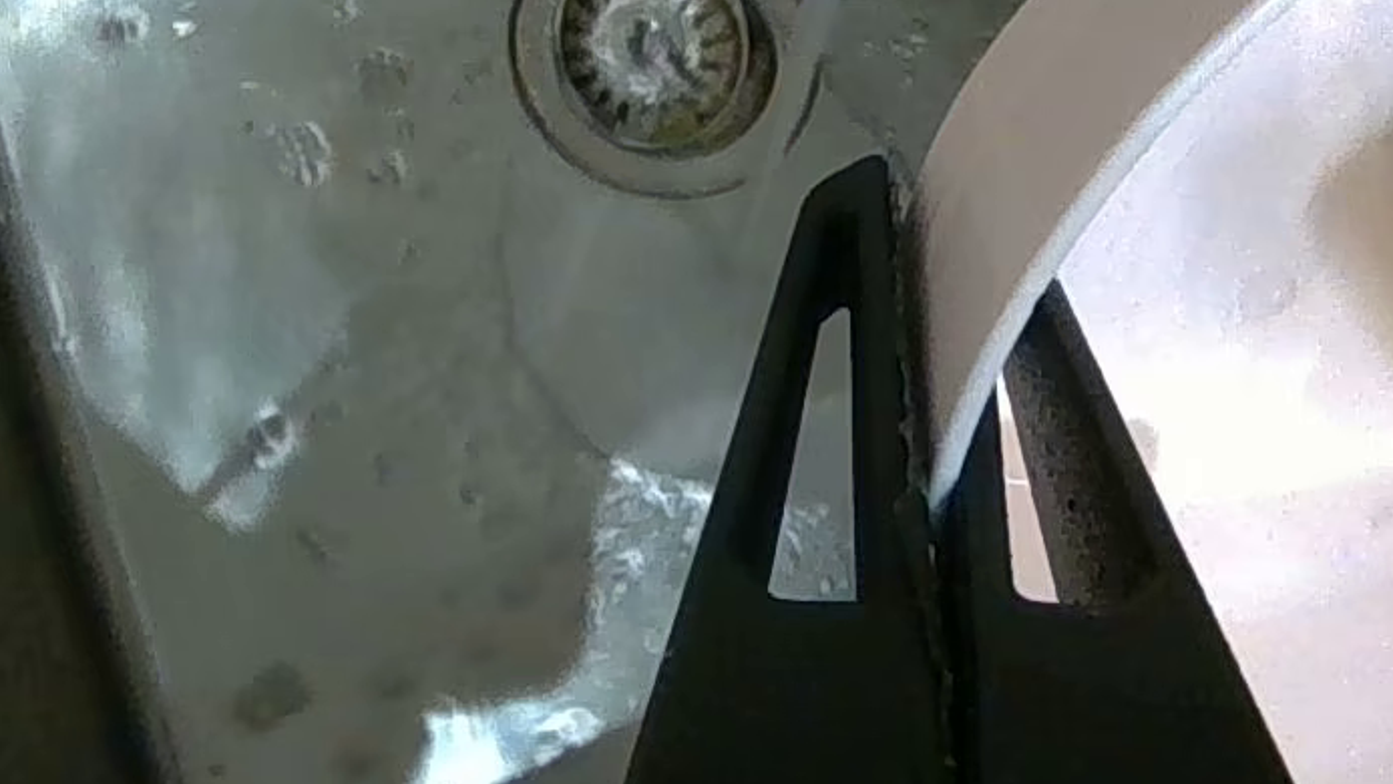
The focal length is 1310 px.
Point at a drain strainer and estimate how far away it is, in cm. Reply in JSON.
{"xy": [648, 25], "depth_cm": 51.0}
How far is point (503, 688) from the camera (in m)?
0.424
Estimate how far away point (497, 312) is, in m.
0.465
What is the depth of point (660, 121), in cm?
49.8
